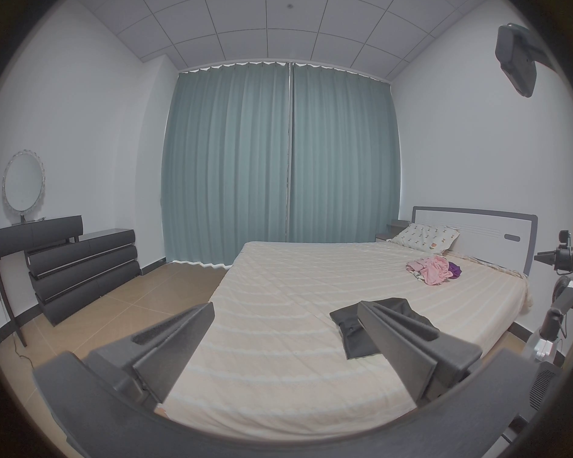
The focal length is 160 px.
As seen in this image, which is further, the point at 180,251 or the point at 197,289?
the point at 180,251

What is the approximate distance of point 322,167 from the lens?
183.3 cm

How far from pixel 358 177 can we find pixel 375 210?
1.681ft

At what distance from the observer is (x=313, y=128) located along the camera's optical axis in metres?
1.76

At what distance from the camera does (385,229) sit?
202.2 cm

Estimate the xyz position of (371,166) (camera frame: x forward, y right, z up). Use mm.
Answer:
(1867, 1140, 840)

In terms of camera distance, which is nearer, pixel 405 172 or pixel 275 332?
pixel 275 332

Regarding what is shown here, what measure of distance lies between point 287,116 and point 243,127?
0.57 meters

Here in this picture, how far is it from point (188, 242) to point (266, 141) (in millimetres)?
1634

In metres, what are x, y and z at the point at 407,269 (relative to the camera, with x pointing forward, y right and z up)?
(0.845, 0.779, -0.260)

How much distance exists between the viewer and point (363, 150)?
5.992ft

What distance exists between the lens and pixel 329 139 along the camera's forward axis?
1.79 metres

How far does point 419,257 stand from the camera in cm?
104.9

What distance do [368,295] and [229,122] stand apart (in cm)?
222.5

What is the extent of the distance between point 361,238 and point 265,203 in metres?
1.33

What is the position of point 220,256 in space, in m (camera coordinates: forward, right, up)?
(1.927, -0.845, -0.359)

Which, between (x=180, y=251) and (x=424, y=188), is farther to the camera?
(x=180, y=251)

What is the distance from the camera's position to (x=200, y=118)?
163.1 cm

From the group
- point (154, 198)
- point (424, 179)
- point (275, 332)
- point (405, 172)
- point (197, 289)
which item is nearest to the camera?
point (275, 332)

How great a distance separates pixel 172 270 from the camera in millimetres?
1677

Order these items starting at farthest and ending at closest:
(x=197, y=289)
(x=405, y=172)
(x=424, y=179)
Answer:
(x=405, y=172) → (x=424, y=179) → (x=197, y=289)

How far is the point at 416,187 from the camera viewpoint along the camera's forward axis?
63.85 inches

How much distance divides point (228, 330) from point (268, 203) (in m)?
1.58
